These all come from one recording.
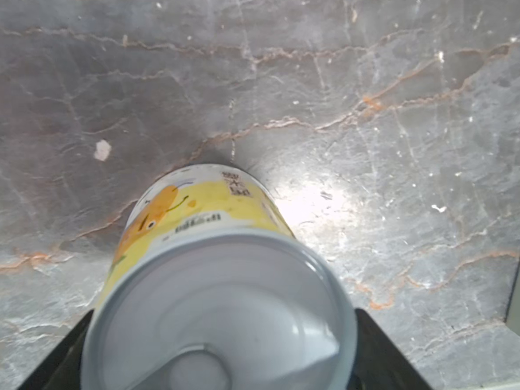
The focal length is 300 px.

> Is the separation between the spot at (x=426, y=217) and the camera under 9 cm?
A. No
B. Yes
A. No
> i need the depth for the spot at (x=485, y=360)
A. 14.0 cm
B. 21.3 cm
B. 21.3 cm
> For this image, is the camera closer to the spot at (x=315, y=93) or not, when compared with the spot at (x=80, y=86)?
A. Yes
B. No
B. No
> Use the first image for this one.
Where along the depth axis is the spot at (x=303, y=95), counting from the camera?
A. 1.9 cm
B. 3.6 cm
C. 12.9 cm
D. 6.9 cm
C. 12.9 cm
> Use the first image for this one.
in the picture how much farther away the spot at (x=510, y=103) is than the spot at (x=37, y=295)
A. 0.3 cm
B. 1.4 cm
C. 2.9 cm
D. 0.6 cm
C. 2.9 cm
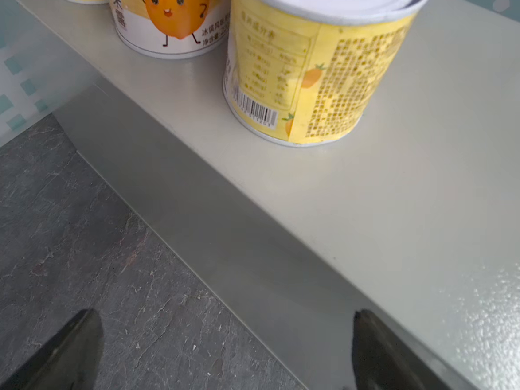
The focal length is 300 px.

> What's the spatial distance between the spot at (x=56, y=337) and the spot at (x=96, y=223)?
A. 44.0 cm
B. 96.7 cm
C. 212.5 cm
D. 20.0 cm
A. 44.0 cm
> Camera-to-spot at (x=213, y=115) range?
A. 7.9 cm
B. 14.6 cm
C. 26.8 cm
B. 14.6 cm
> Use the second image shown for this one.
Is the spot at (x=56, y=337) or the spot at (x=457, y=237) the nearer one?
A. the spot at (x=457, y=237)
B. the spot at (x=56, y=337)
B. the spot at (x=56, y=337)
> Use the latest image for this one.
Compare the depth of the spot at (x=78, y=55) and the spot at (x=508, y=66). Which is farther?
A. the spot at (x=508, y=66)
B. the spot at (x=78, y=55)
A. the spot at (x=508, y=66)
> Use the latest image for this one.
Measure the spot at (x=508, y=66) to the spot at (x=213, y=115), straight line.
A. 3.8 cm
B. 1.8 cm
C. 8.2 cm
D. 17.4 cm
D. 17.4 cm
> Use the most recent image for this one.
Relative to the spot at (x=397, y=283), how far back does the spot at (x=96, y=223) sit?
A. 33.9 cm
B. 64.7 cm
A. 33.9 cm
